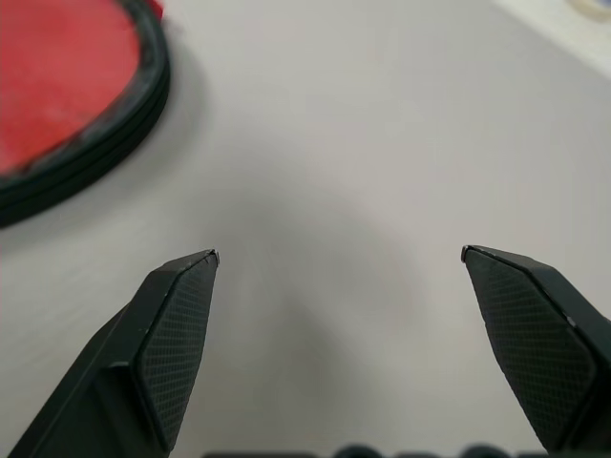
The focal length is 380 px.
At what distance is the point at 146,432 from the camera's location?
66 mm

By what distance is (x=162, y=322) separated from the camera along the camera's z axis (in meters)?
0.067

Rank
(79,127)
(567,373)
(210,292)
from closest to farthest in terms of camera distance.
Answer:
(567,373) < (210,292) < (79,127)

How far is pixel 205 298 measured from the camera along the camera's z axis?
0.095 metres

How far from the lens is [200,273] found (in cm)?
9.1

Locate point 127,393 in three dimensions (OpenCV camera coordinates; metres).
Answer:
(-0.028, 0.026, 0.060)

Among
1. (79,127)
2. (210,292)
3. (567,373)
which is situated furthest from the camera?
(79,127)

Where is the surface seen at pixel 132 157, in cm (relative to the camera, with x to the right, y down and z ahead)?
(-7.8, -3.3, 17.4)

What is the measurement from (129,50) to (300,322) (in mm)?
160

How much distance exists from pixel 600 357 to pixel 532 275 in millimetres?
20

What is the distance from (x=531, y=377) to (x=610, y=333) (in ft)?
0.058

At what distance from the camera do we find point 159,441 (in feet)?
0.219

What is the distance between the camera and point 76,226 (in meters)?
0.152

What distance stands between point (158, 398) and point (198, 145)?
0.477 ft

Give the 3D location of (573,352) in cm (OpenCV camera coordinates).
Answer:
(4.6, 2.1, 6.2)

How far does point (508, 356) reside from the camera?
81mm

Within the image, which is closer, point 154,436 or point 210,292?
point 154,436

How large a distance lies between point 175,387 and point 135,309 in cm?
1.7

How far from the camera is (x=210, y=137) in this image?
0.193 meters

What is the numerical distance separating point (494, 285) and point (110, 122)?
16.1 cm

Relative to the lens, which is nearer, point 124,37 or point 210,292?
point 210,292

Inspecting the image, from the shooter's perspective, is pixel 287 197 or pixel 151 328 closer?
pixel 151 328

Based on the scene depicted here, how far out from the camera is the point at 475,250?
99mm
